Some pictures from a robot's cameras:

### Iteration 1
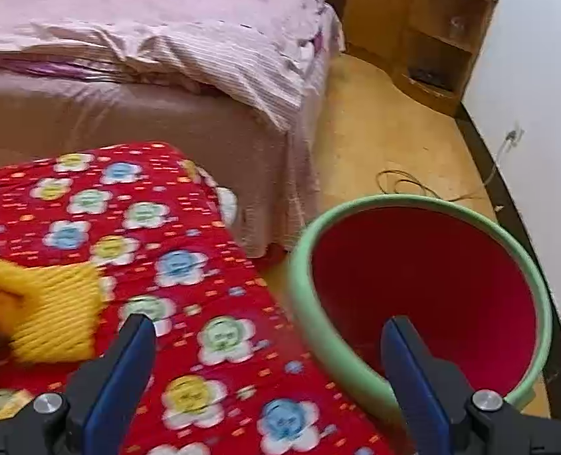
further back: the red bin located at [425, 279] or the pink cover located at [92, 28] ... the pink cover
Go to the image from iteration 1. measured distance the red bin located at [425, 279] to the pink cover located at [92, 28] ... 35.6 inches

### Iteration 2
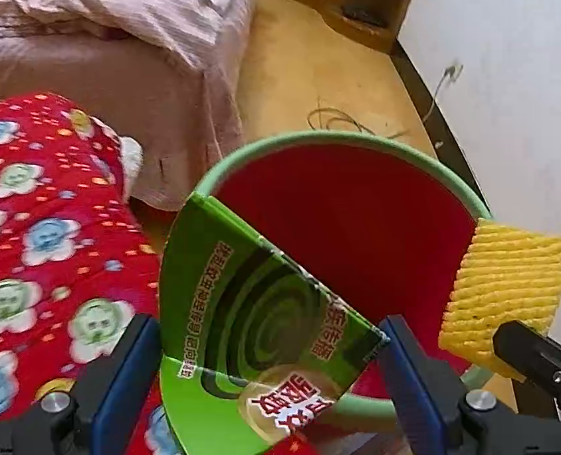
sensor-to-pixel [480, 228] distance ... 8.1 inches
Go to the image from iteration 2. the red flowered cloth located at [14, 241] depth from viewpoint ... 8.8 inches

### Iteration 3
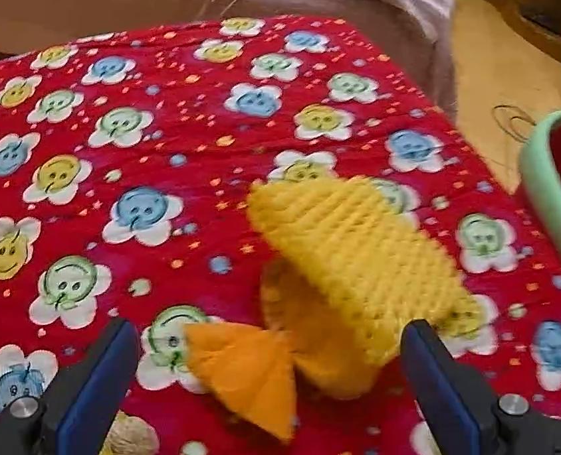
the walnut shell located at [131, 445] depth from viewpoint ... 4.9 inches
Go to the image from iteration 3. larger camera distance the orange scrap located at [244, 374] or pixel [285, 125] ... pixel [285, 125]
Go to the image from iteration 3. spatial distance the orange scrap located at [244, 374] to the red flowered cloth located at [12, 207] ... 6.0 inches
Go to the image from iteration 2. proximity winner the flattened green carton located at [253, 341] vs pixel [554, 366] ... the flattened green carton located at [253, 341]
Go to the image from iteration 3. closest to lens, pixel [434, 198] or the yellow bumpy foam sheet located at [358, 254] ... the yellow bumpy foam sheet located at [358, 254]
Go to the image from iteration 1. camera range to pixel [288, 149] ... 32.5 inches
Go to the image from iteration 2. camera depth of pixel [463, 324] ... 7.0 inches
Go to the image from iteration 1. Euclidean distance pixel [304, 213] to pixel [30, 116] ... 27.5 inches
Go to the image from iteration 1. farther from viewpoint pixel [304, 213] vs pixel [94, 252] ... pixel [304, 213]
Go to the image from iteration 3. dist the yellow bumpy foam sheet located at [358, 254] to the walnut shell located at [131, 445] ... 4.3 inches
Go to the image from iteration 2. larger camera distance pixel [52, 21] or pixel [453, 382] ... pixel [52, 21]
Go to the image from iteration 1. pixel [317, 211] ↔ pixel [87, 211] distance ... 24.8 inches
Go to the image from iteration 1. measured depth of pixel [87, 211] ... 13.5 inches
